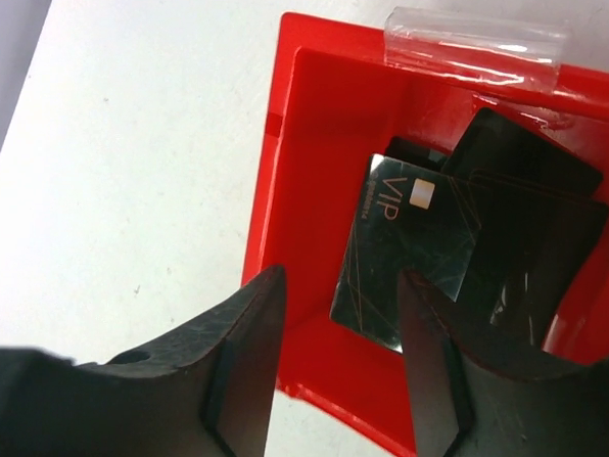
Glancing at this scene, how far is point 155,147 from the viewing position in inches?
12.47

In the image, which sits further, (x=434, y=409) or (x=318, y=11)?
(x=318, y=11)

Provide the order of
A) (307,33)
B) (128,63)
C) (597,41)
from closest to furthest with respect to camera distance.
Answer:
(307,33), (597,41), (128,63)

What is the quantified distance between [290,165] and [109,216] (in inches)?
10.22

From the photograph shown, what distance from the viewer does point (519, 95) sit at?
10.1 cm

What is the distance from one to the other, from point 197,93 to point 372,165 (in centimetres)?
14.4

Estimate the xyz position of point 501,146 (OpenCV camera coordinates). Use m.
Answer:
(0.077, -0.032, 0.165)

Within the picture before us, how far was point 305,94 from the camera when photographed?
0.143m

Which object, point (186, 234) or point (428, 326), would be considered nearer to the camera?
point (428, 326)

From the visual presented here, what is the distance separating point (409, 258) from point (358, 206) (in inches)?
1.28

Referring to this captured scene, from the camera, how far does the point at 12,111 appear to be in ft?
1.448

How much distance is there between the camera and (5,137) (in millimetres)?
445

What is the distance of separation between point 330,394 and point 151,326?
203 millimetres

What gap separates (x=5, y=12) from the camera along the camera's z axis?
1.170 feet

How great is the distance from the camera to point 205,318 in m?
0.100

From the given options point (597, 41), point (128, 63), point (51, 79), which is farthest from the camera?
point (51, 79)

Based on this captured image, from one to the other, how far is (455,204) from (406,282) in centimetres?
6.7

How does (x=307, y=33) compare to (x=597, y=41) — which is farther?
(x=597, y=41)

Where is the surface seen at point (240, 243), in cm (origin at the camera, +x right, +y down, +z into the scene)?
(-3.9, 1.0, 28.6)

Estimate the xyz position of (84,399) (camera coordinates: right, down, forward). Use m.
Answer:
(-0.020, 0.015, 0.042)

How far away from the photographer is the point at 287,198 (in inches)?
6.31

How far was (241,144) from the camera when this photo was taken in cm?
26.9

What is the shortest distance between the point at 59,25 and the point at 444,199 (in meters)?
0.333
